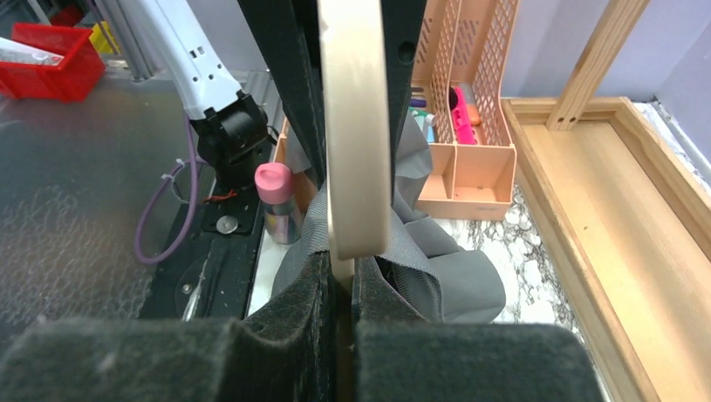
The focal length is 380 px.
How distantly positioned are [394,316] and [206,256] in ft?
1.555

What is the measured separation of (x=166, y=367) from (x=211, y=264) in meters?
0.501

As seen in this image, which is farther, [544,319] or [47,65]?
[47,65]

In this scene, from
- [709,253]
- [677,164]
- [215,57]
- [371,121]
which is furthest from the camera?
[677,164]

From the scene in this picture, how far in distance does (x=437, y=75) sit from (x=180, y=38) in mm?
419

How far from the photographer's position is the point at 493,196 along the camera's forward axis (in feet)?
1.856

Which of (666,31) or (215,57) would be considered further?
(666,31)

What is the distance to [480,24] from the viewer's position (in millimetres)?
639

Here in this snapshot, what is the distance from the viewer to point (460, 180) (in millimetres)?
568

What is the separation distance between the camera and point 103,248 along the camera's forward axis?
0.508 m

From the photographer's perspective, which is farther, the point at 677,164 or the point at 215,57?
the point at 677,164

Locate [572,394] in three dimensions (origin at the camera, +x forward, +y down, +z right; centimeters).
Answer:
(2.9, 1.5, 1.7)

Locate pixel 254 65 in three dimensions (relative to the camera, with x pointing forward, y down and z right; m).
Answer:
(0.760, -0.270, -0.202)

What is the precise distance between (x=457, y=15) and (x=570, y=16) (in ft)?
0.777

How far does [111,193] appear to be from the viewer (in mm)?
568

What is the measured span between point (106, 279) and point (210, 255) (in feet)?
0.424

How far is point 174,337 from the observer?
1.31 inches

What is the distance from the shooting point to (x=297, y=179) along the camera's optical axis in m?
0.462

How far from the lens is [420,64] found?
2.305ft

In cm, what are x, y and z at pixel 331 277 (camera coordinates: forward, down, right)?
(10.9, 2.2, -0.7)

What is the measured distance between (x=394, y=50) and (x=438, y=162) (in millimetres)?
397

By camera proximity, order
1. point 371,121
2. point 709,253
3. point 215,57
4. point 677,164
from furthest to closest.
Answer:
point 677,164, point 709,253, point 215,57, point 371,121

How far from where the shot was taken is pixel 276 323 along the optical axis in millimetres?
75
